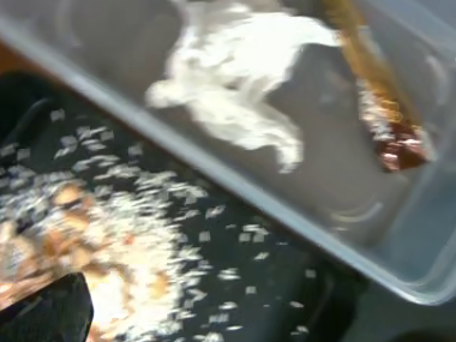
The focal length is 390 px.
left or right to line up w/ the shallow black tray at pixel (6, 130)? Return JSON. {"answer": "left"}
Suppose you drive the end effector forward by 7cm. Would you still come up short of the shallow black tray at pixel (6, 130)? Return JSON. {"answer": true}
